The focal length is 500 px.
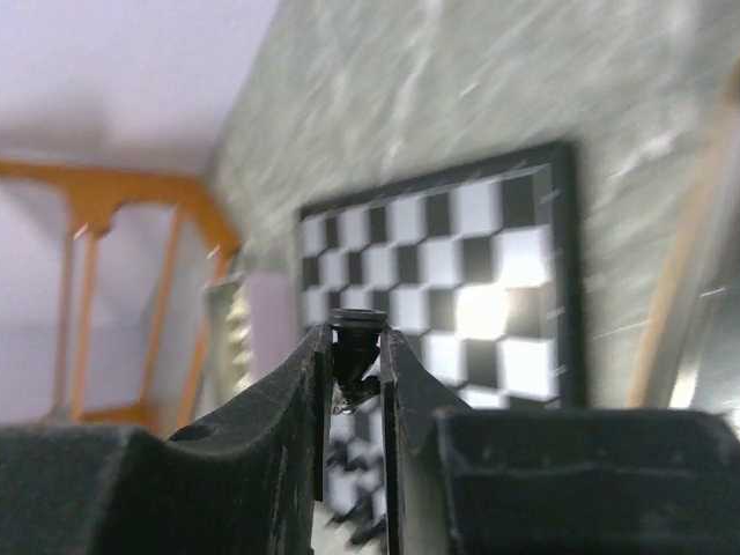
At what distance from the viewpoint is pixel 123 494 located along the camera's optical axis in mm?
40

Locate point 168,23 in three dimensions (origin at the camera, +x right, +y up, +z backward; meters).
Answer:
(-0.207, 0.261, -0.515)

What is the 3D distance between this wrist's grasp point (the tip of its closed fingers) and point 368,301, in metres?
0.25

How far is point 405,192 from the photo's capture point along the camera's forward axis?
1.183 ft

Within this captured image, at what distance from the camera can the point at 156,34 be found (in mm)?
519

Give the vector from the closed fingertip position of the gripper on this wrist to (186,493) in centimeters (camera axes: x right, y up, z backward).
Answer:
(-1.5, -0.3, 10.1)

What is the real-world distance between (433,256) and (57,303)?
0.78m

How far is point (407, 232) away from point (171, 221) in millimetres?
526

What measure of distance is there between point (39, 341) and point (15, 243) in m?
0.28

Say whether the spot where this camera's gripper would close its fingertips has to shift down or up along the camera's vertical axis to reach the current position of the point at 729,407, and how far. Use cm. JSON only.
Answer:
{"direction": "down", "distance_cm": 4.0}

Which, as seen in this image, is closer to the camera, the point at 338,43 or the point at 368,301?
the point at 368,301

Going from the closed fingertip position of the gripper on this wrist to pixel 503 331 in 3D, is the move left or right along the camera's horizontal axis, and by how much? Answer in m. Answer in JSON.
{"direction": "right", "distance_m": 0.082}

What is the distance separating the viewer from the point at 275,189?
0.55m

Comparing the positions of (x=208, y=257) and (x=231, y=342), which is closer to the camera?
(x=231, y=342)

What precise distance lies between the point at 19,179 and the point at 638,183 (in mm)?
628

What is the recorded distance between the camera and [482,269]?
30.8 centimetres

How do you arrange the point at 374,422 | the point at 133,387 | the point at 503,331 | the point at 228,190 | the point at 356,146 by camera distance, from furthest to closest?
1. the point at 133,387
2. the point at 228,190
3. the point at 356,146
4. the point at 374,422
5. the point at 503,331

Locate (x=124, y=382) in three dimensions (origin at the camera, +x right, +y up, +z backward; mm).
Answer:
(-458, -196, -943)

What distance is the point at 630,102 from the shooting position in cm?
24.9

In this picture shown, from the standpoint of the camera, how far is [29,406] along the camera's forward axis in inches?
33.38

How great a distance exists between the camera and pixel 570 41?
0.27 m

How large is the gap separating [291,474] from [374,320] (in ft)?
0.20

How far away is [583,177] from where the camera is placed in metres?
0.27

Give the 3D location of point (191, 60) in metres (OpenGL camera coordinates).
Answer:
(-0.199, 0.241, -0.559)

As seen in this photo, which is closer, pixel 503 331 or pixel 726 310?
pixel 726 310

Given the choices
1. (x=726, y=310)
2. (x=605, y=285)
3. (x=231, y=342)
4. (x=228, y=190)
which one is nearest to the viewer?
(x=726, y=310)

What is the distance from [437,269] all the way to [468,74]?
131 millimetres
